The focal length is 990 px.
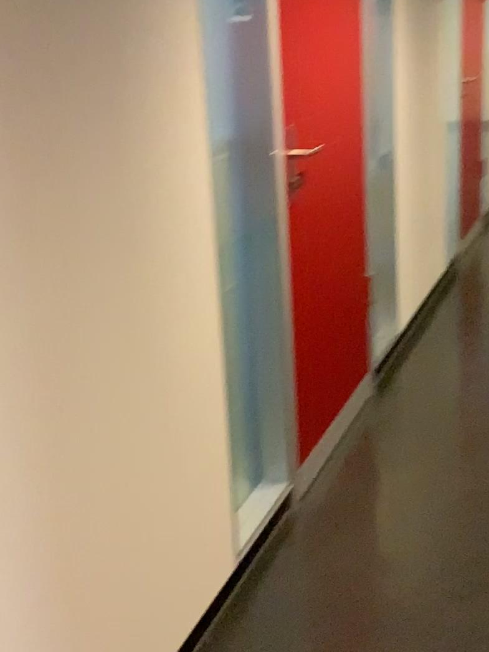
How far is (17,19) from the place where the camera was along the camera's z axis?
1491 millimetres

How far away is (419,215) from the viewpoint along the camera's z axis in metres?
4.43

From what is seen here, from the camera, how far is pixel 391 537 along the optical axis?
279 cm

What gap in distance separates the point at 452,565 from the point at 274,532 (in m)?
0.51

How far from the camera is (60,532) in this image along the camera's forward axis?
5.57 feet

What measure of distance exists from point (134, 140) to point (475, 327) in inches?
121

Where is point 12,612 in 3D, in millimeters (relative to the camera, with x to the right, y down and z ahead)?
(-362, 448, 1582)

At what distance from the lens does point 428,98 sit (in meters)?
4.43

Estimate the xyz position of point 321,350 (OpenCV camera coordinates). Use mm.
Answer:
(246, 79, 3171)

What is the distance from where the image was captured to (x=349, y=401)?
3434mm

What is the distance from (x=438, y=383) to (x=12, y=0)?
112 inches

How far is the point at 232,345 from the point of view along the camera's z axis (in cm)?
257

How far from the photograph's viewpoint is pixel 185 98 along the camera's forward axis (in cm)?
208

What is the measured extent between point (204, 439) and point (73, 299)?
28.1 inches

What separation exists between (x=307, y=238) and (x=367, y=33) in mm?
1021

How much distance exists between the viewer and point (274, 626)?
2403 millimetres

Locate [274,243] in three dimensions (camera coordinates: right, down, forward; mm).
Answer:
(86, -234, 2814)
